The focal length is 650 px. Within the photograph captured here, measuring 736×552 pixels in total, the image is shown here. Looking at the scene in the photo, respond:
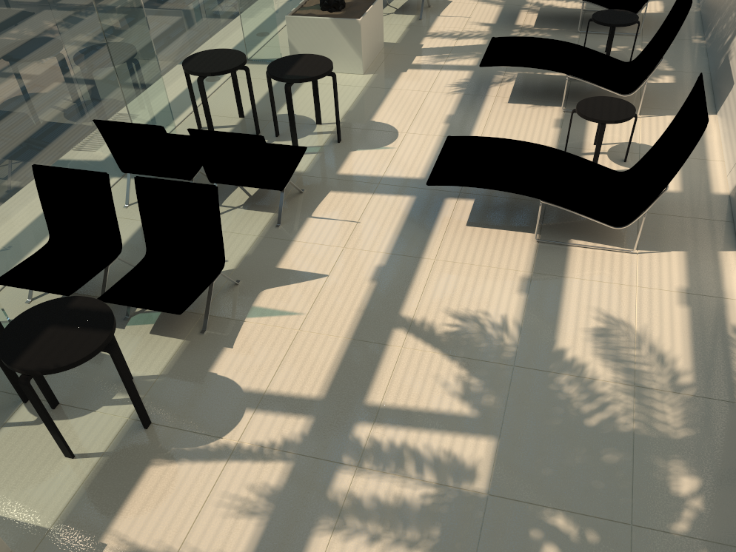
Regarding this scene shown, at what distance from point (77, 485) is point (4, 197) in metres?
2.82

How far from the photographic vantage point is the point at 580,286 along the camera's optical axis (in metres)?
5.25

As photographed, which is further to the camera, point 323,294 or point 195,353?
point 323,294

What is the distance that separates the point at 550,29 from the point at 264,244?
20.4 ft

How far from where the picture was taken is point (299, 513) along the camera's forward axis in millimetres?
3652

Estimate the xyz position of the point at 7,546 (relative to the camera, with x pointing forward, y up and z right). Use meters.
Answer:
(3.49, -1.53, -2.07)

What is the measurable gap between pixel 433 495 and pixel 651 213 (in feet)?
12.2

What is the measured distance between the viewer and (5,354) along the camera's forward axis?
148 inches

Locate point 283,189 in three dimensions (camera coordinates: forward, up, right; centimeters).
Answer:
(617, 78, -77)

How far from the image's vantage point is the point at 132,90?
6922 millimetres

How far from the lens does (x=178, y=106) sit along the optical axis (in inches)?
314

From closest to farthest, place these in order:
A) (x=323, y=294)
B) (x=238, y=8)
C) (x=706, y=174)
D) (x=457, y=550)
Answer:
(x=457, y=550) < (x=323, y=294) < (x=706, y=174) < (x=238, y=8)

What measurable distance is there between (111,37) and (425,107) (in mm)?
3438

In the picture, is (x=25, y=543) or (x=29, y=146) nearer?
(x=25, y=543)

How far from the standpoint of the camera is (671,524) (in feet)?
11.4

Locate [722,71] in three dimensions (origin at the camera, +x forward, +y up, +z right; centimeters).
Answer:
(801, 232, 410)

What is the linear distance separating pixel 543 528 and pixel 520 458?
1.67ft

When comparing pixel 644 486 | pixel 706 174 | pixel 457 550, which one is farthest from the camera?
pixel 706 174

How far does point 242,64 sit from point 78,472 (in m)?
4.77

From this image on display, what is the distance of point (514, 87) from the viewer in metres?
8.42

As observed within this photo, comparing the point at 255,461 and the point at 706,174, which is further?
the point at 706,174

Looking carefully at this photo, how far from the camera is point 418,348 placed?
4.75 m

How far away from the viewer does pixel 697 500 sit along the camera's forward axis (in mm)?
3604
